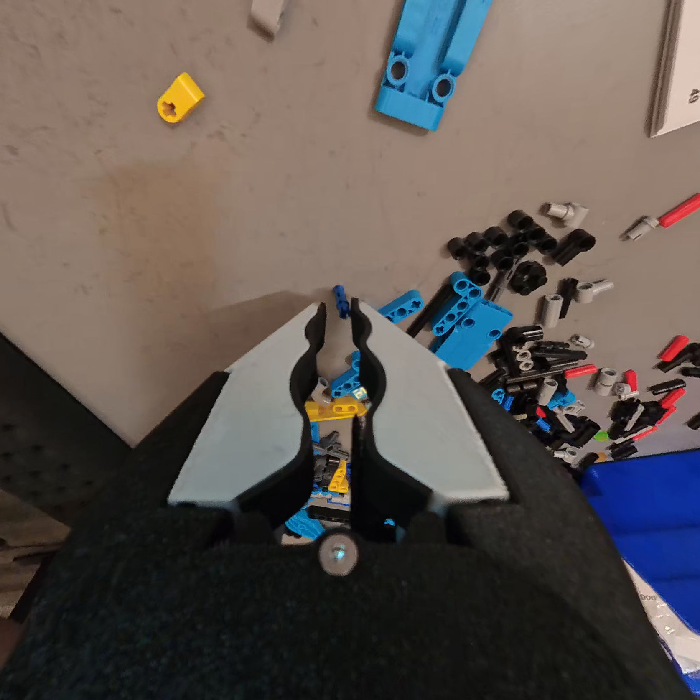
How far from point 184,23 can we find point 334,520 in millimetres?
324

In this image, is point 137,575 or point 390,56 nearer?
point 137,575

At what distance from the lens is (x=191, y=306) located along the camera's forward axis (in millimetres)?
168

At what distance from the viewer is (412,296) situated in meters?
0.160

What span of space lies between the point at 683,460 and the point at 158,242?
0.361 m

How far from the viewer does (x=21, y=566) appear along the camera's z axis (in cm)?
201.0

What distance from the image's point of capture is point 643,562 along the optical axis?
0.206 meters

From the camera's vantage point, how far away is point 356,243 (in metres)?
0.149

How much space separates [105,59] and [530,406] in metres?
0.249

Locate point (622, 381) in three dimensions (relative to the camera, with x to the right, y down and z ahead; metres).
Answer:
(0.164, 0.019, 0.208)

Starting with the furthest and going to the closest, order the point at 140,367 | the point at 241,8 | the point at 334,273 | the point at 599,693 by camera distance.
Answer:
the point at 140,367 > the point at 334,273 > the point at 241,8 > the point at 599,693

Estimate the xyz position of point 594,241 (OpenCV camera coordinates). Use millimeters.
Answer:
(103, -46, 143)

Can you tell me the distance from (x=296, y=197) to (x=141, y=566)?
5.03 inches

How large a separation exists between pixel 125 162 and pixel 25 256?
0.072m

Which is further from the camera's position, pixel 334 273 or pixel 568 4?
pixel 334 273

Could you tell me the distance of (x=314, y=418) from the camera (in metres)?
0.206

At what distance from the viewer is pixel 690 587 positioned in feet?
0.628

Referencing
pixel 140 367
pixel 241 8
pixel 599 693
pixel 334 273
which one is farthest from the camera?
pixel 140 367

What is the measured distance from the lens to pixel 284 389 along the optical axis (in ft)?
0.289

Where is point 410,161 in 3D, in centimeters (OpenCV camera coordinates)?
(2.3, -7.3, 12.9)

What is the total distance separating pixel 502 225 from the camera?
146 mm

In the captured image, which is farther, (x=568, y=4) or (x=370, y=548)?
(x=568, y=4)

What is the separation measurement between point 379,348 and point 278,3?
0.346ft
